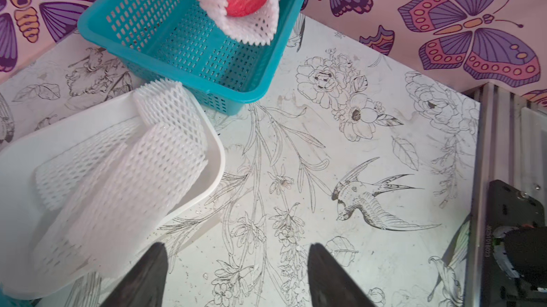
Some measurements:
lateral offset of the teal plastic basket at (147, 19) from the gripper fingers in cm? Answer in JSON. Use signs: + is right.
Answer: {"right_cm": -15.6}
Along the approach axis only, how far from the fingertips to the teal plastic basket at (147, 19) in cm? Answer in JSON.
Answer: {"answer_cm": 36.9}
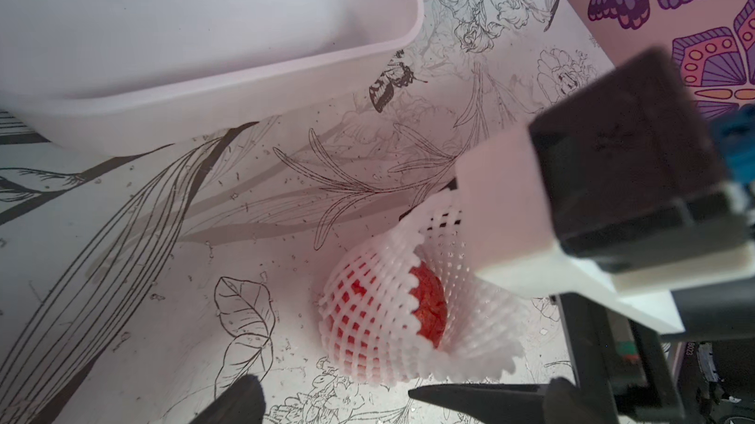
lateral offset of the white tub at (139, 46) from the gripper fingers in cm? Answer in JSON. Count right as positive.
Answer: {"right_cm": -16.5}
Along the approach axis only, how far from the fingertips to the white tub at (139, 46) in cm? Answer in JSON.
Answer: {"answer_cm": 15.6}
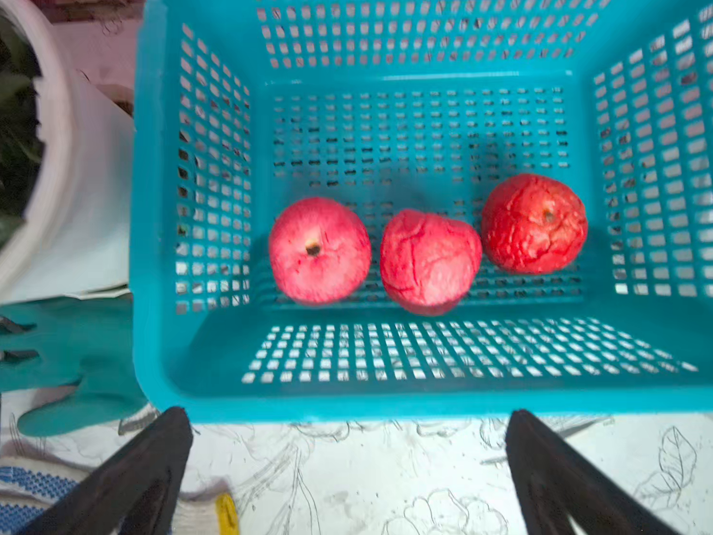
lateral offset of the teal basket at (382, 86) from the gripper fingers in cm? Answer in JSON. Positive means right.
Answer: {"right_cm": 2.9}
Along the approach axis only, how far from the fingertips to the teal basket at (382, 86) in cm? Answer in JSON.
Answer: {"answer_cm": 24.7}
